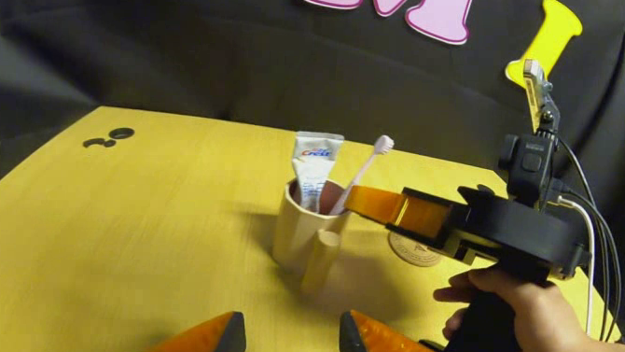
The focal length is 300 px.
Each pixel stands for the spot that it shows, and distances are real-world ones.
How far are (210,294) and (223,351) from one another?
191 millimetres

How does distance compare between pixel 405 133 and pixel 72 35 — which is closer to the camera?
pixel 72 35

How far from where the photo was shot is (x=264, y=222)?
0.387m

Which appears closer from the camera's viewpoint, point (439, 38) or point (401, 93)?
point (439, 38)

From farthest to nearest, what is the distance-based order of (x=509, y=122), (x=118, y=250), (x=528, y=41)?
(x=509, y=122) > (x=528, y=41) > (x=118, y=250)

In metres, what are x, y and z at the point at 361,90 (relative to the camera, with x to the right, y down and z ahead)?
(0.101, -0.199, 0.583)

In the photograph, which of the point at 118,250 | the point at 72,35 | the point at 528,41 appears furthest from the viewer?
the point at 528,41

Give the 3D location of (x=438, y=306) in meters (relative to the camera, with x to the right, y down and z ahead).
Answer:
(0.161, 0.184, 0.318)

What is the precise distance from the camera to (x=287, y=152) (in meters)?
0.569

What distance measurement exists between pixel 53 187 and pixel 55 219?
0.266 ft

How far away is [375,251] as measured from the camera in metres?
0.388

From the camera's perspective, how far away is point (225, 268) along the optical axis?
0.999ft

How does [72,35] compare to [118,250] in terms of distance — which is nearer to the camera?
[118,250]

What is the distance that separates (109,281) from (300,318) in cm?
20.5

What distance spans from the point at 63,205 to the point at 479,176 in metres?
0.891

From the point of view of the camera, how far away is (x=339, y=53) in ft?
1.709

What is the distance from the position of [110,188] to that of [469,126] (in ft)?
2.508

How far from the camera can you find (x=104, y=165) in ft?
1.290

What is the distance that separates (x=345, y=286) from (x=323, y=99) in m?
0.422

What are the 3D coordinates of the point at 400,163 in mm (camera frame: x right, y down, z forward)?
(199, -32, 651)

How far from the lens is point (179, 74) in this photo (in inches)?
20.38

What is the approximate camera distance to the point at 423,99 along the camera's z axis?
606 millimetres

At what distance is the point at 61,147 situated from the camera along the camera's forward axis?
395 millimetres
